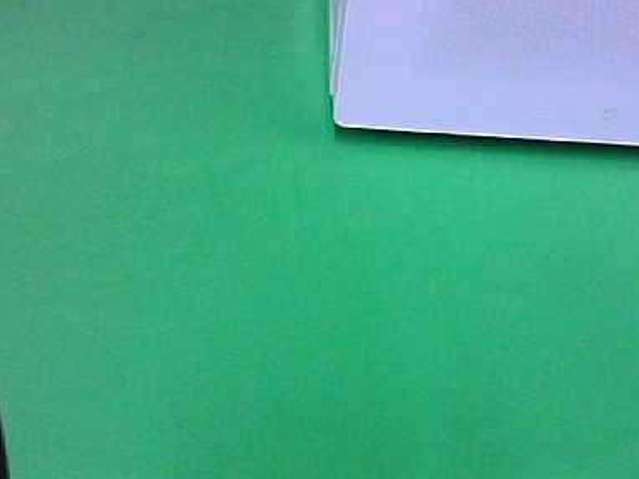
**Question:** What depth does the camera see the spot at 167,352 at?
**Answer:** 41.2 cm

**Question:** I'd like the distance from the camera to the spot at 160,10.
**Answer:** 59.5 cm

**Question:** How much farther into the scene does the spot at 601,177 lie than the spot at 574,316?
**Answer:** 6.7 cm

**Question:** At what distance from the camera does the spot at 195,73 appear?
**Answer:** 55.2 cm

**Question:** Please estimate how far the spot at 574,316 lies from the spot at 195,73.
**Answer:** 28.9 cm

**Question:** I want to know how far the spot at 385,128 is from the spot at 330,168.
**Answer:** 4.2 cm

